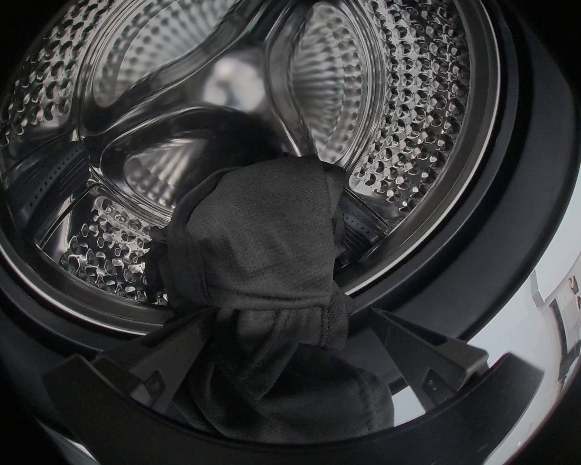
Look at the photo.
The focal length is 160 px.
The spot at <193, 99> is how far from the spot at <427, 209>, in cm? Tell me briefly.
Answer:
Somewhere around 27.8 centimeters.
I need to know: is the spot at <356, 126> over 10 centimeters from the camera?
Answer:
Yes.
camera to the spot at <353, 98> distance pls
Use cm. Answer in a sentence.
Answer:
It's roughly 20.5 centimeters from the lens.
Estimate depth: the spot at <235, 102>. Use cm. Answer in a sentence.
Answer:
Its depth is about 16.7 centimeters.
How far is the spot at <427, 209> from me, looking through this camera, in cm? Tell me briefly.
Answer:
About 10.0 centimeters.
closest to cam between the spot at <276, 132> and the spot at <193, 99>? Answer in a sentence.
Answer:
It looks like the spot at <193, 99> is nearer.
